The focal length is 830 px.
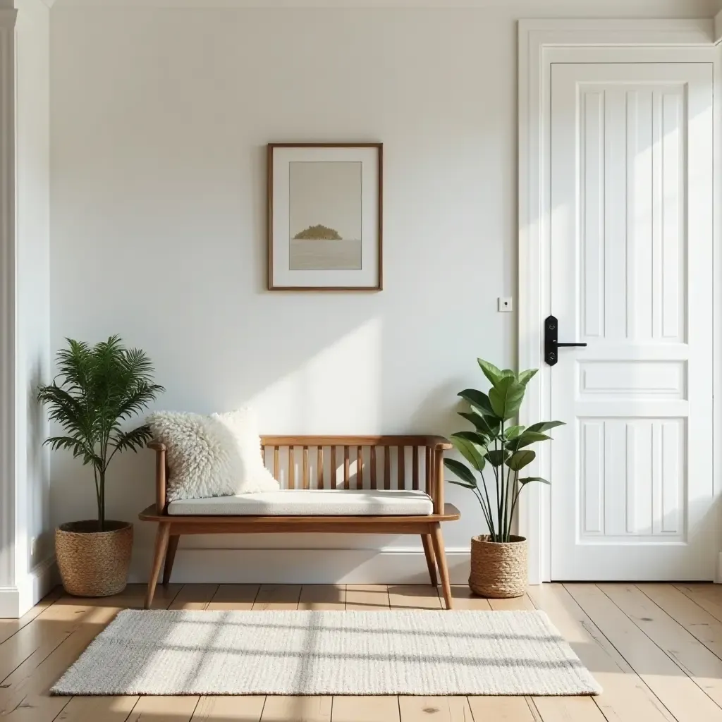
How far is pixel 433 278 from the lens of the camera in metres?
3.80

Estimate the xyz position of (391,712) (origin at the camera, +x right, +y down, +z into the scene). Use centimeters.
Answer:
(9, 101, 237)

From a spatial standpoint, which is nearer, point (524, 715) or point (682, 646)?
point (524, 715)

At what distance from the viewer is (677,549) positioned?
12.5 ft

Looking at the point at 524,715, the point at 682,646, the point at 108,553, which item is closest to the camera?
the point at 524,715

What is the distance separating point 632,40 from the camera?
12.3ft

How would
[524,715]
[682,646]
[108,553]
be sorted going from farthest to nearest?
1. [108,553]
2. [682,646]
3. [524,715]

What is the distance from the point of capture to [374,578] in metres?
3.76

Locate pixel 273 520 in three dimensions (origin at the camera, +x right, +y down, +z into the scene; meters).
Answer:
(-0.35, 0.64, 3.29)

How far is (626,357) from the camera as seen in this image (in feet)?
12.5

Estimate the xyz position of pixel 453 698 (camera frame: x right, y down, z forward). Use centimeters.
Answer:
(28, 101, 247)

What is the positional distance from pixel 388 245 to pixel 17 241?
1.58 metres

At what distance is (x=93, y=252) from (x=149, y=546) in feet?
4.52

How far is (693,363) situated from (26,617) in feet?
10.1

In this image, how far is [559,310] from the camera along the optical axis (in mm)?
3812

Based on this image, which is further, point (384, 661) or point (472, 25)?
point (472, 25)

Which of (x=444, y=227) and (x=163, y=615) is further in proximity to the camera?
(x=444, y=227)

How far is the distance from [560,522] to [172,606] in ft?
5.81

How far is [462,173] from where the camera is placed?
12.4ft

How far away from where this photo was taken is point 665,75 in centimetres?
379

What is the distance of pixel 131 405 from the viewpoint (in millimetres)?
3654

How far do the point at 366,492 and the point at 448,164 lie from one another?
153 cm

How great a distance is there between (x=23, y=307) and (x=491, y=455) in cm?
206
